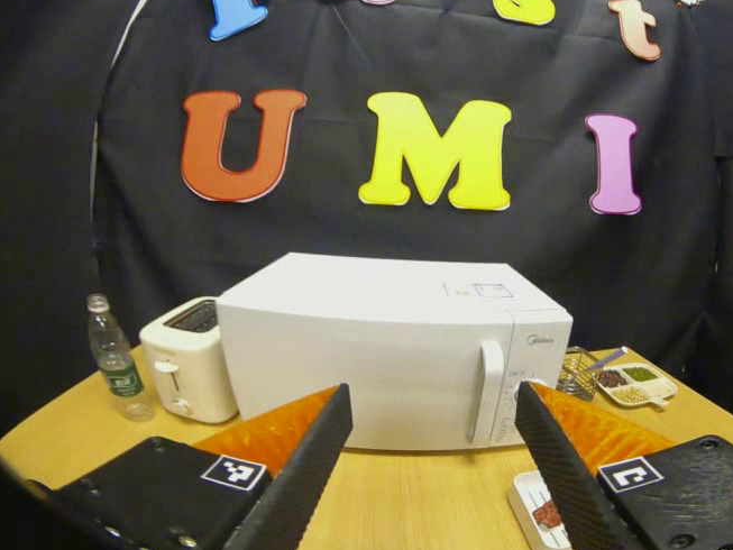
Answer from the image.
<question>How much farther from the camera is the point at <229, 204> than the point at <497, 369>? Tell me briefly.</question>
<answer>About 42.4 cm further away.</answer>
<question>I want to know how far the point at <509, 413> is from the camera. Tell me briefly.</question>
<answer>Maybe 37.7 cm.</answer>
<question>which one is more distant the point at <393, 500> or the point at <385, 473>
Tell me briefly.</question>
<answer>The point at <385, 473>, by depth.</answer>
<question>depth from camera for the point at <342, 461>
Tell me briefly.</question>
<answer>Roughly 39.9 cm.</answer>
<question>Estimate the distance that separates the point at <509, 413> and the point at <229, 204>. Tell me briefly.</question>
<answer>Best guess: 71.9 cm.</answer>
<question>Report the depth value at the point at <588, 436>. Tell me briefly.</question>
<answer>Approximately 9.7 cm.</answer>
